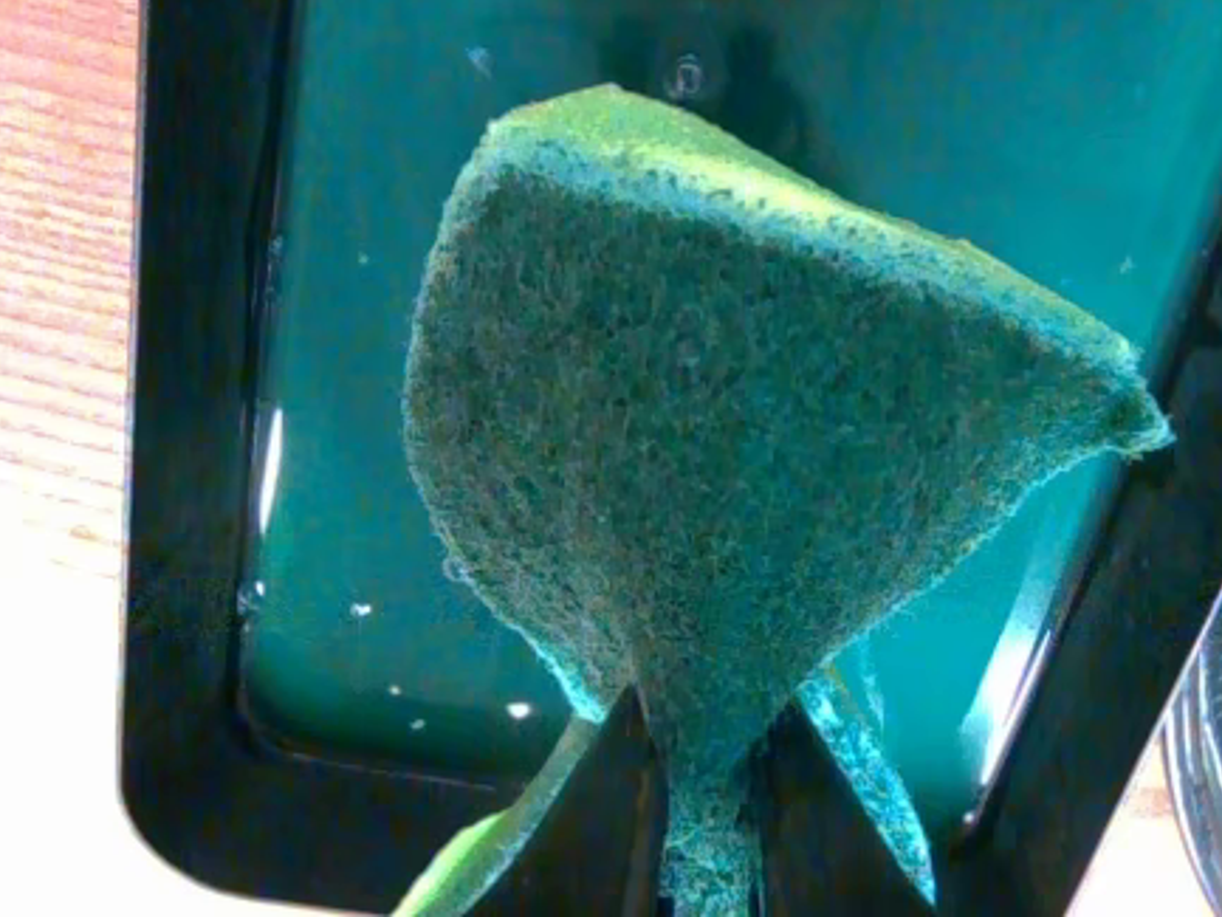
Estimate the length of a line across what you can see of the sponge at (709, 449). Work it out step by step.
Physical span ≈ 5.6 cm
Edge pixels: (447, 211), (888, 612)
Span in pixels = √((888 − 447)² + (612 − 211)²) = 596 px
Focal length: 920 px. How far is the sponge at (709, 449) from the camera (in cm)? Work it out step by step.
Depth = focal length × physical span ÷ span in pixels = 920 × 5.6 ÷ 596 = 8.6 cm
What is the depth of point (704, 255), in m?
0.08
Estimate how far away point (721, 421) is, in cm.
8.0
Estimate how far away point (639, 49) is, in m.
0.16
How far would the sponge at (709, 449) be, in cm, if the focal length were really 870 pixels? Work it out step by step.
Depth = focal length × physical span ÷ span in pixels = 870 × 5.6 ÷ 596 = 8.2 cm
